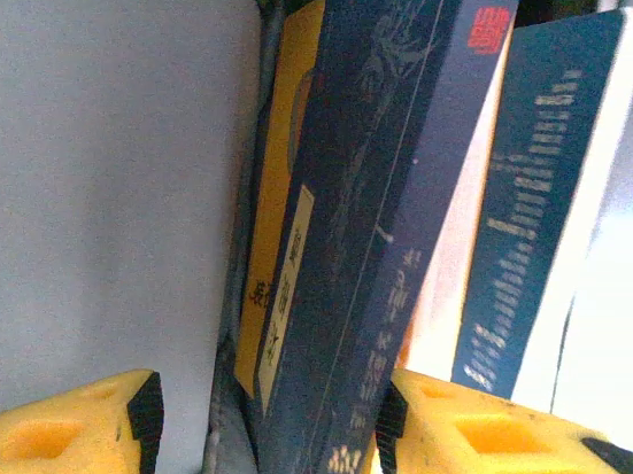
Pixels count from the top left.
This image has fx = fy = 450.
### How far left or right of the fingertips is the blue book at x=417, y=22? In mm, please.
Roughly 25 millimeters right.

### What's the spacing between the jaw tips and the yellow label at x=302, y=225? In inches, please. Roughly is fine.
Around 2 inches, I'd say.

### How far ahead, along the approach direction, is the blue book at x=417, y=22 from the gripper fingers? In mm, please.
Roughly 14 millimeters ahead of the tips.

